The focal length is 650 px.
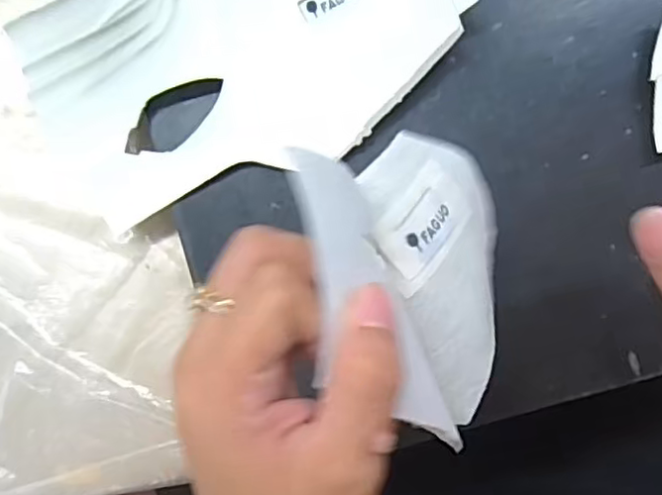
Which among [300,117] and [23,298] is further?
[23,298]

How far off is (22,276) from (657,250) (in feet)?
1.067

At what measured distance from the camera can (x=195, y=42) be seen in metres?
0.322

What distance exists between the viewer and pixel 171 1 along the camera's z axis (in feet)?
1.046

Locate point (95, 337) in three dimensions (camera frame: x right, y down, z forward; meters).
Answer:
(-0.133, 0.051, 0.367)

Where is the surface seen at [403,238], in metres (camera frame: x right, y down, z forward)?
(0.029, -0.004, 0.258)

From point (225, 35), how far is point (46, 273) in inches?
6.70

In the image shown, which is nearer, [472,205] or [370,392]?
[370,392]

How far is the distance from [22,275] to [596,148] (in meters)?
0.318

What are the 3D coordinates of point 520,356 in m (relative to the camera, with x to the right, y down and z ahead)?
(0.095, 0.055, 0.325)

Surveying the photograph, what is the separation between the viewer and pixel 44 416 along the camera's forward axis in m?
0.369

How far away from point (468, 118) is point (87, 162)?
20.3 cm

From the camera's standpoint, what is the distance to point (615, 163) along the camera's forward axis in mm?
320

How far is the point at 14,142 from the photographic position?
370 millimetres

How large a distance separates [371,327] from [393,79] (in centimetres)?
17.1

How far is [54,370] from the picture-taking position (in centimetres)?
36.4

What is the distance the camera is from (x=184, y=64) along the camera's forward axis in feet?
1.072

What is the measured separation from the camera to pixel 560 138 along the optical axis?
1.060 feet

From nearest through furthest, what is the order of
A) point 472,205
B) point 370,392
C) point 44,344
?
point 370,392 < point 472,205 < point 44,344

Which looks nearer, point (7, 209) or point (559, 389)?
point (559, 389)

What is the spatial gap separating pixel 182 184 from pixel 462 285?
0.156 metres

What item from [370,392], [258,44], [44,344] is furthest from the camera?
[44,344]

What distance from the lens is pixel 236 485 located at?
18.9cm
